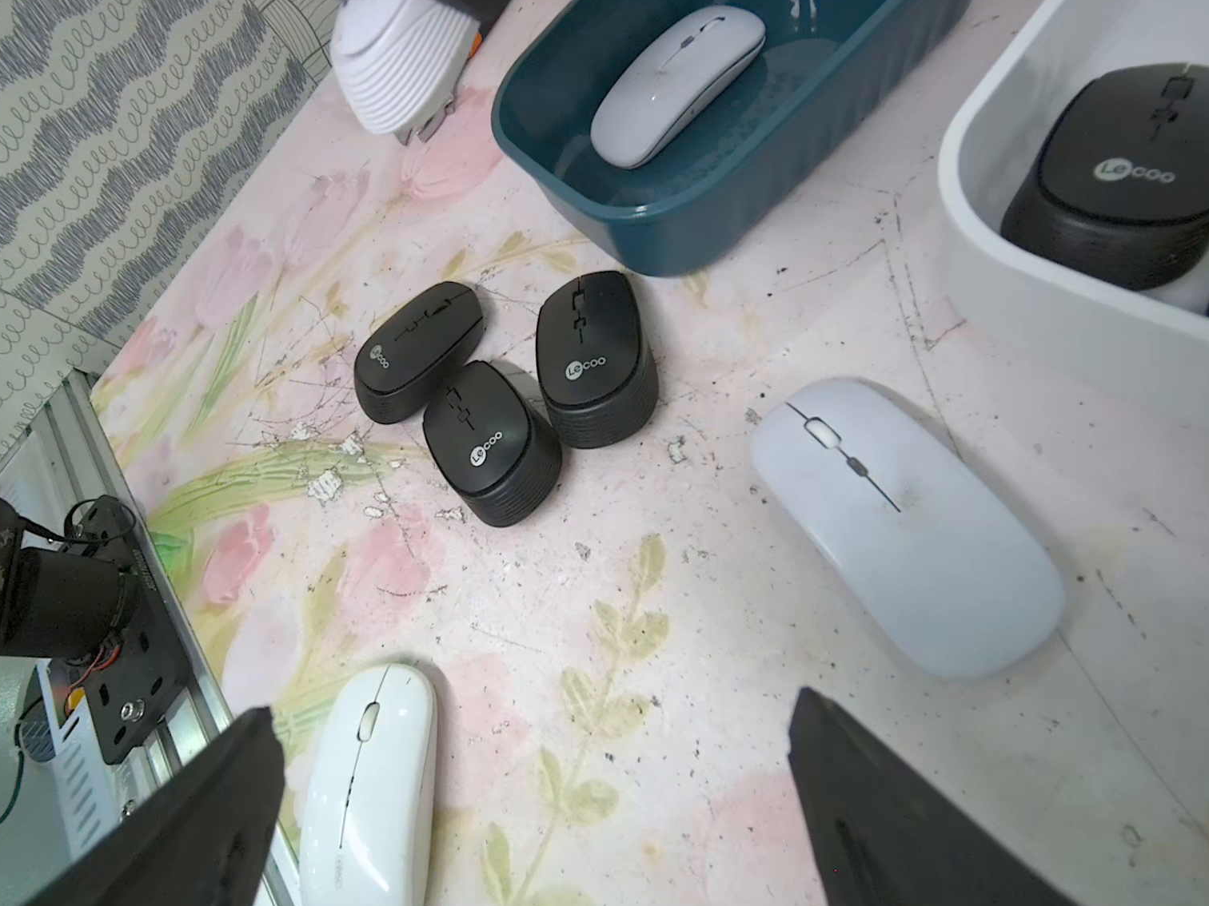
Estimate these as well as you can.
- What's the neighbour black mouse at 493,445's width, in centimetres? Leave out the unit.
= 5.5
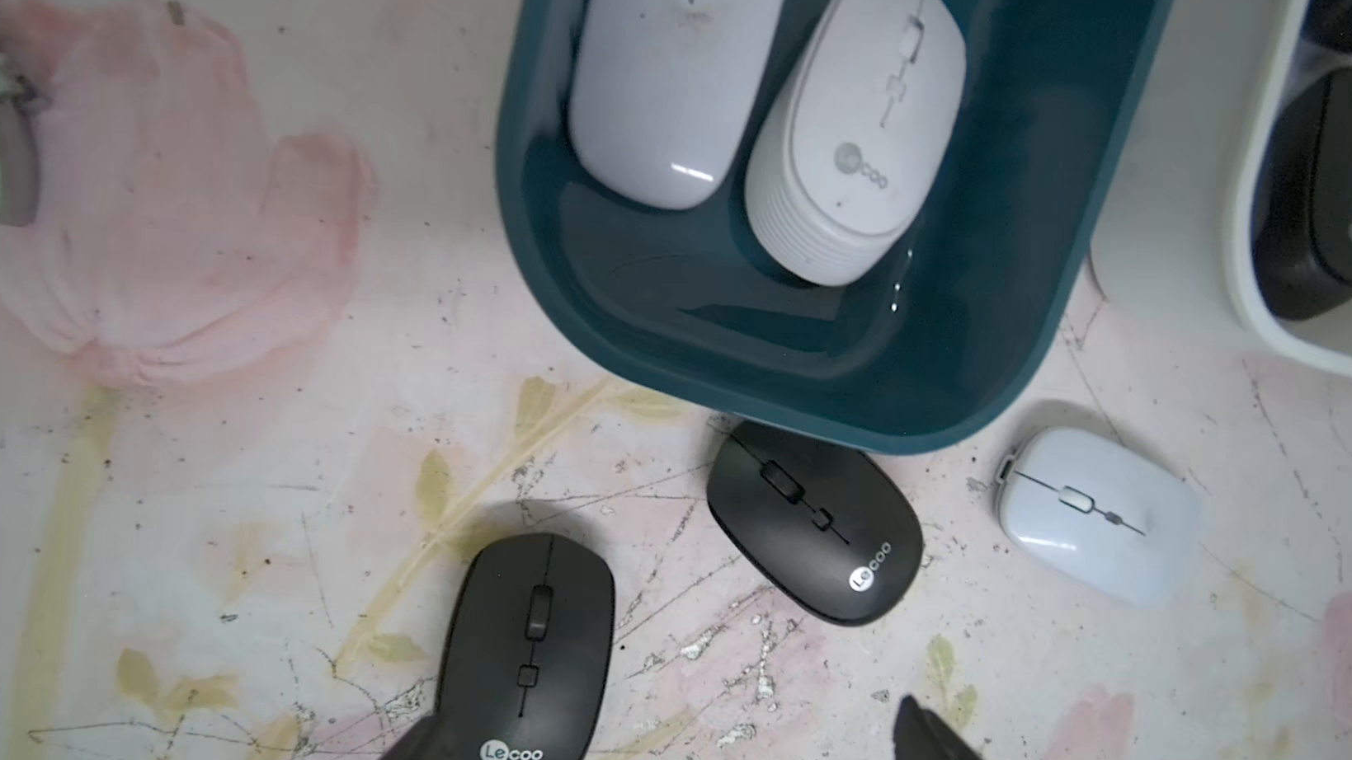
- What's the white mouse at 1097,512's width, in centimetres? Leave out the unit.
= 5.6
